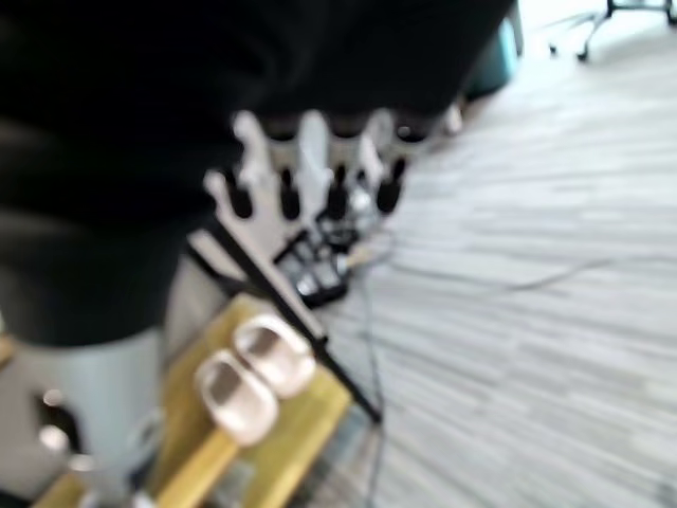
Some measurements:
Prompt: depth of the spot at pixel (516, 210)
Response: 109.7 cm or so.

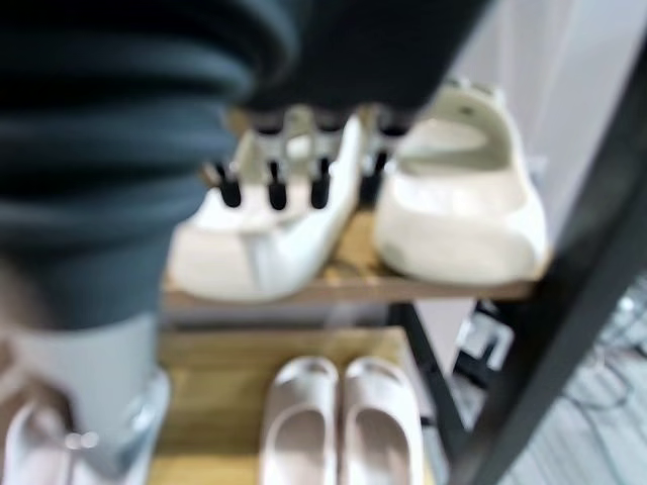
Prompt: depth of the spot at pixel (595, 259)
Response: 11.7 cm or so.

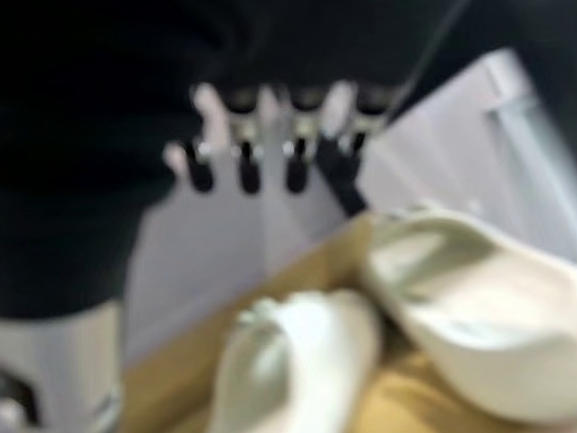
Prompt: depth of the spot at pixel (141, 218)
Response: 6.6 cm or so.

